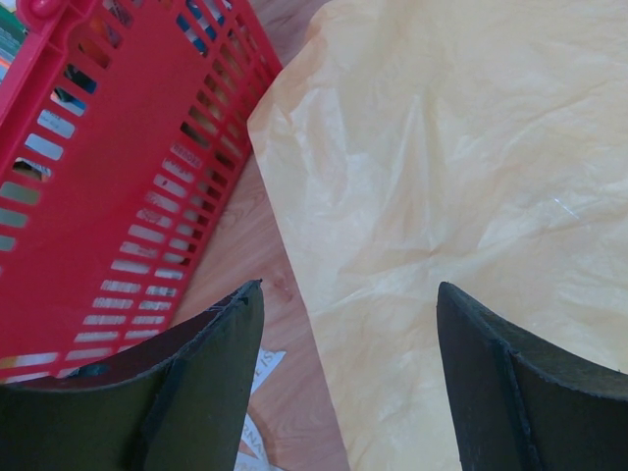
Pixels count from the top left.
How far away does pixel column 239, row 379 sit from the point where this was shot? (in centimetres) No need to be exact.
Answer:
12 cm
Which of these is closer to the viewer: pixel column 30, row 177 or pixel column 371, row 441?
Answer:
Pixel column 30, row 177
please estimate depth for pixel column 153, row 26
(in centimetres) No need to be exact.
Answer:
30 cm
